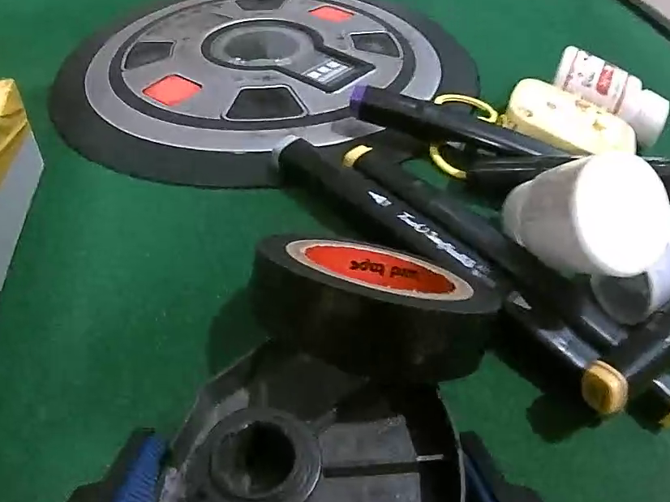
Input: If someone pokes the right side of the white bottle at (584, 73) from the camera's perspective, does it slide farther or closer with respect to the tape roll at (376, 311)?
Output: closer
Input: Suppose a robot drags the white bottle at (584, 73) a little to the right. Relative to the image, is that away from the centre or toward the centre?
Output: away from the centre
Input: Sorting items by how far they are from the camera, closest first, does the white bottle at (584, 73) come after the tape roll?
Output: yes
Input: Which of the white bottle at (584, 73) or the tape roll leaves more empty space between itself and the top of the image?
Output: the tape roll
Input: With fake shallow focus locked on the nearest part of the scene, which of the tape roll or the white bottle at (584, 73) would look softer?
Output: the white bottle
